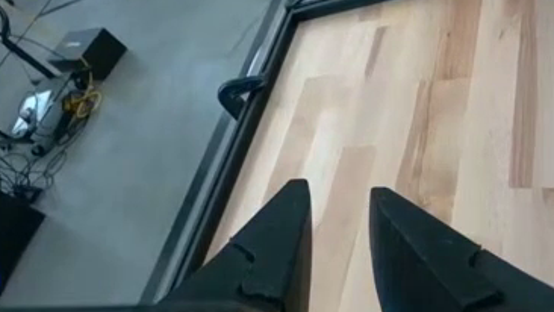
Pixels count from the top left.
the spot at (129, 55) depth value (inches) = 126
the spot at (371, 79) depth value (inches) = 22
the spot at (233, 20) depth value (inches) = 105
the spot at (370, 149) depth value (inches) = 20
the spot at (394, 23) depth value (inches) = 23
